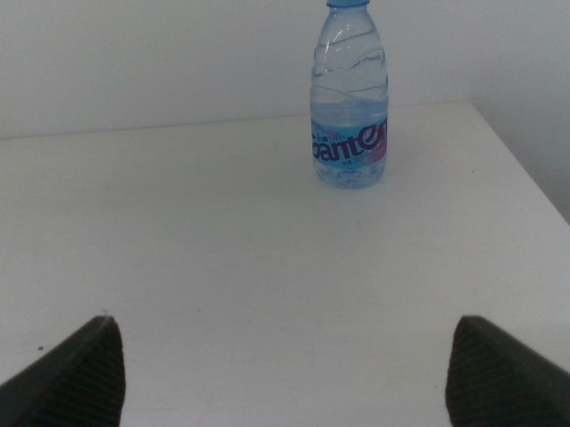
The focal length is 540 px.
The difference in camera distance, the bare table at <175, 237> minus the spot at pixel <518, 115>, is -21.1 cm.
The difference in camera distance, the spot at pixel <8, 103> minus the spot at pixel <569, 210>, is -10.0 cm.
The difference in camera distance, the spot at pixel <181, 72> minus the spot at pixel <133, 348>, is 26.5 cm.
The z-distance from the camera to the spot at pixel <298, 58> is 58.9 cm.
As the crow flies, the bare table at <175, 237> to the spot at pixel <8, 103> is 32.2 cm.
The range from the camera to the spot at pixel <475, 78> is 61.1 cm.
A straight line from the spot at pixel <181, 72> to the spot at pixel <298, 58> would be 13.1 cm long.
